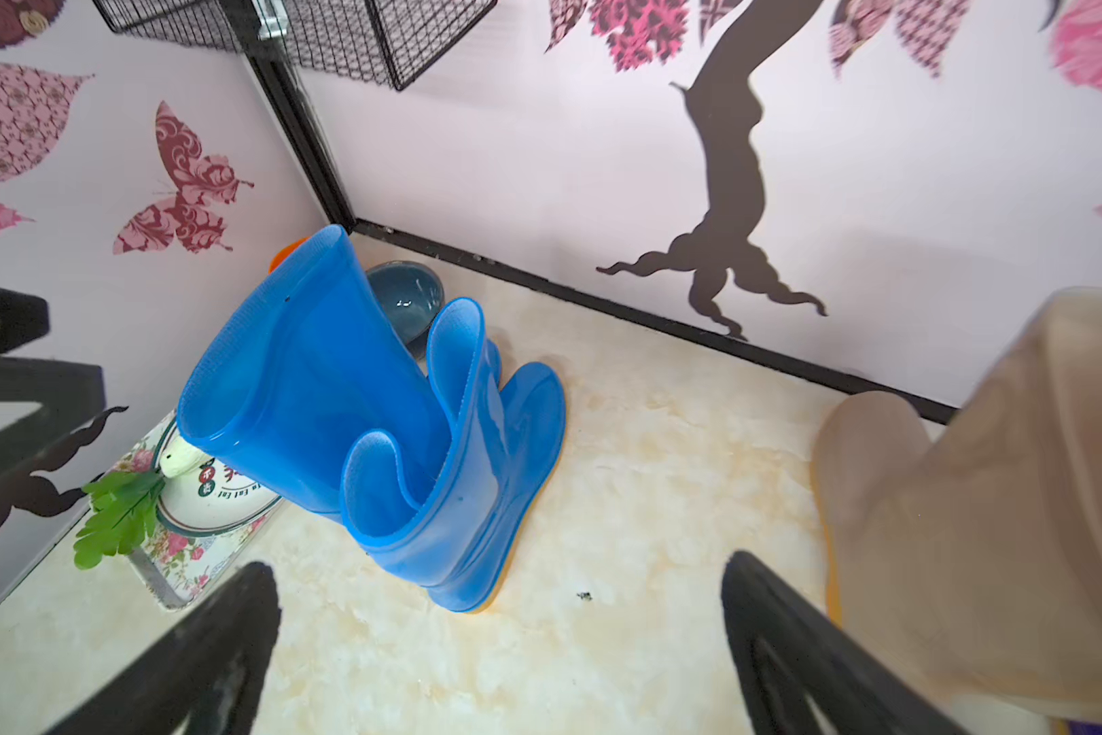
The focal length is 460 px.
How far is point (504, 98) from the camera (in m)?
0.50
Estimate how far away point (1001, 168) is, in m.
0.34
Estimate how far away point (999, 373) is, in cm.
24.1
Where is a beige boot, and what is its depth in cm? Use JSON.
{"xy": [998, 534], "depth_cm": 21.1}
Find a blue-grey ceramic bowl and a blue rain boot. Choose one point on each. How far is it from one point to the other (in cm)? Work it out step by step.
Blue-grey ceramic bowl: at (404, 284), depth ≈ 60.2 cm
Blue rain boot: at (305, 375), depth ≈ 29.3 cm
Difference in the image plane ≈ 7.9 cm
Depth difference = 60.2 - 29.3 = 30.9 cm
Distance = sqrt(difference in the image plane^2 + depth difference^2) = sqrt(7.9^2 + 30.9^2) = 31.9 cm
